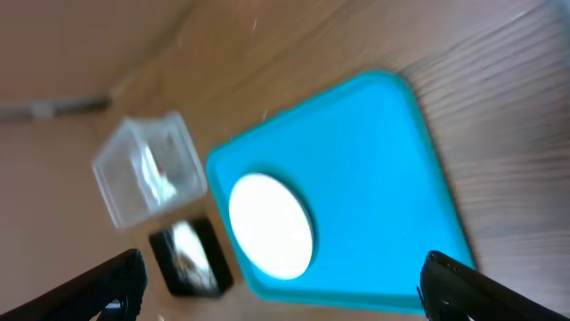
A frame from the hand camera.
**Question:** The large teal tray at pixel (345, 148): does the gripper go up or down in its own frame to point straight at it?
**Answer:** down

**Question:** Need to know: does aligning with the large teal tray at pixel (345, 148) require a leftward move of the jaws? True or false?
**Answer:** False.

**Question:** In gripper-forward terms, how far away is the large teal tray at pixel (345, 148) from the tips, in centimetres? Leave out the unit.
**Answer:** 28.6

